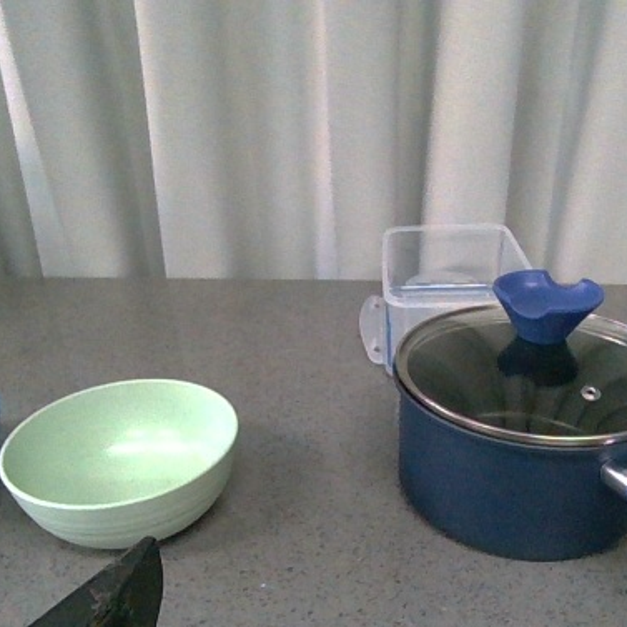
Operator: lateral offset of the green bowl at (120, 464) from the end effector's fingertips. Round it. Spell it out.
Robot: Seventeen centimetres to the left.
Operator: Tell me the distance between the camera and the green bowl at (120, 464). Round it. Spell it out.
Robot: Forty-three centimetres.
